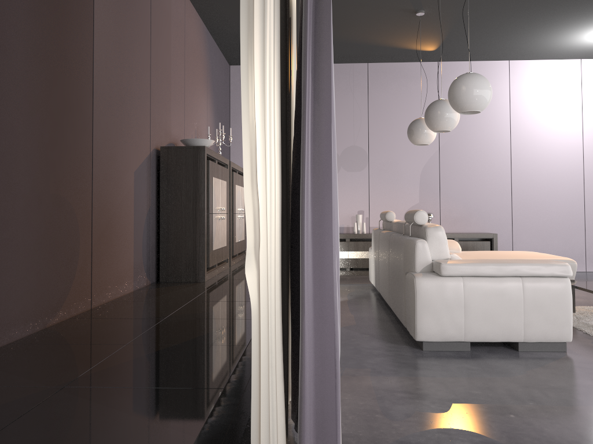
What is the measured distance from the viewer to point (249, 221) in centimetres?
116

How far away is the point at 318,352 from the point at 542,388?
1441 mm

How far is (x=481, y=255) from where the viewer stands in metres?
5.07

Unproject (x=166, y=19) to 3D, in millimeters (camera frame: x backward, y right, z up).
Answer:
(-4390, -1113, 1520)

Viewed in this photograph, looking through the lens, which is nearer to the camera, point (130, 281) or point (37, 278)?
point (37, 278)

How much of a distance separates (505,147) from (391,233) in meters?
3.86

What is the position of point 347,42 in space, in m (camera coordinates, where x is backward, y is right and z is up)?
(-6.49, 0.64, 1.95)

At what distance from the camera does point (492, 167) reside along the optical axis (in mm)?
7255

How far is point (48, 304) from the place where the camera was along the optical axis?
246cm

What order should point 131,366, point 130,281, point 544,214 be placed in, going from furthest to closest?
1. point 544,214
2. point 130,281
3. point 131,366

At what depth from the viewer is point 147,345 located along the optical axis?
2.09m

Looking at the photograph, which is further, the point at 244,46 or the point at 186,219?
the point at 186,219

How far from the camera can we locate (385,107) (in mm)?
7353

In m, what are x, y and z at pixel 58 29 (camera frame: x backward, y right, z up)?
(-2.56, -1.19, 0.84)

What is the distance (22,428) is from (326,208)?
3.28 ft

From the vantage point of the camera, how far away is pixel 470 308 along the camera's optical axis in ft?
10.0

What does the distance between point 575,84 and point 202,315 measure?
22.1 feet

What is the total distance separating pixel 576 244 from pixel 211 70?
18.0 ft

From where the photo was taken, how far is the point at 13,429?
127 cm

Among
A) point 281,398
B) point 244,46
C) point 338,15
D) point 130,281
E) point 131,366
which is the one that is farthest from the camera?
point 338,15

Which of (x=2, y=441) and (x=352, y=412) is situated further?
(x=352, y=412)

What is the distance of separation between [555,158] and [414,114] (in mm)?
2063

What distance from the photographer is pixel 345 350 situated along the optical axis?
311 cm
